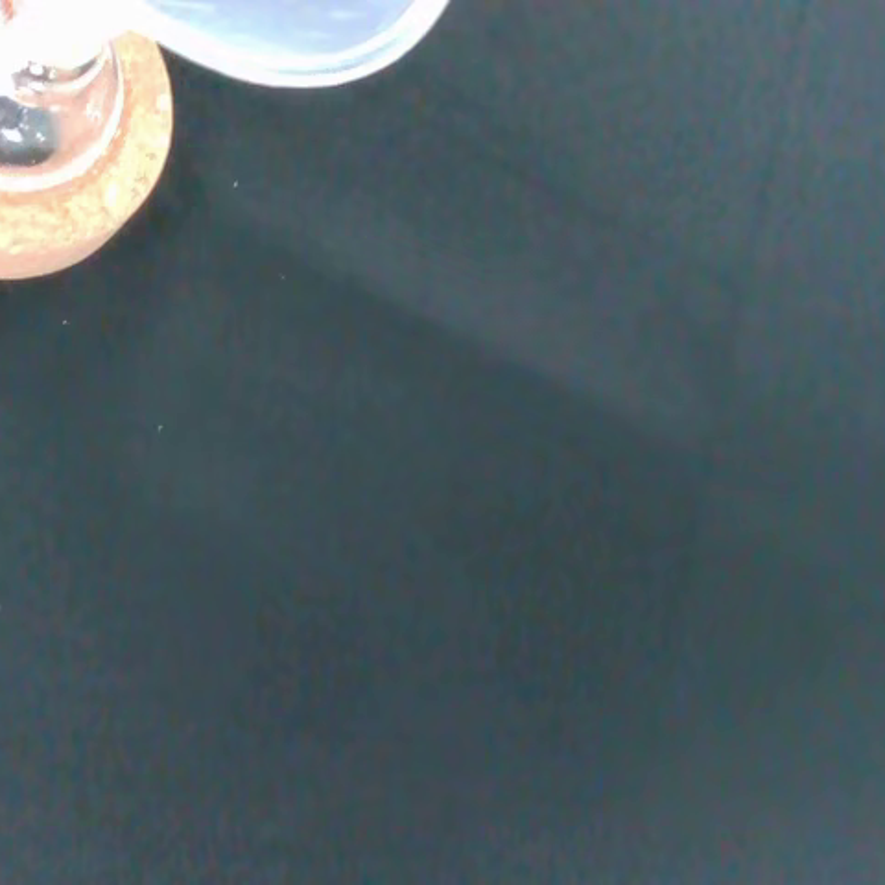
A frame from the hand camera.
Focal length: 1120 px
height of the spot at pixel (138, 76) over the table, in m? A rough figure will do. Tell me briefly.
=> It's 0.03 meters up.
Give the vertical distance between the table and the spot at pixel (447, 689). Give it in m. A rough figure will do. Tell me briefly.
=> It's 0.00 meters up.
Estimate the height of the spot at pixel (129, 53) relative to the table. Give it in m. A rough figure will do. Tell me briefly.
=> Its height is 0.03 meters.
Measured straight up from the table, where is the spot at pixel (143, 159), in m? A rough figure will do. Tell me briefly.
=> It's 0.03 meters up.
